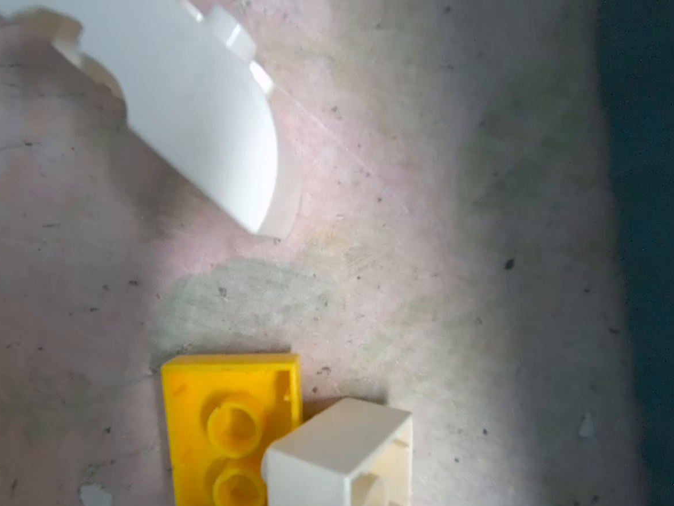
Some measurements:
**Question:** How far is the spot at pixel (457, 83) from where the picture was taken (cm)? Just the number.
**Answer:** 9.5

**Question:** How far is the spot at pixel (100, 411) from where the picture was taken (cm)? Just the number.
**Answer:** 9.9

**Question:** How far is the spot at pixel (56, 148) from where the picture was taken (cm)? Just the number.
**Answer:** 9.8

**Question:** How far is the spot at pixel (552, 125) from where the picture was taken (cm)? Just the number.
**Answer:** 9.4

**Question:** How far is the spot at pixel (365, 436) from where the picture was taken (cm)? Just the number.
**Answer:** 7.5

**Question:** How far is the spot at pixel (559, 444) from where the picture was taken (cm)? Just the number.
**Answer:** 9.6

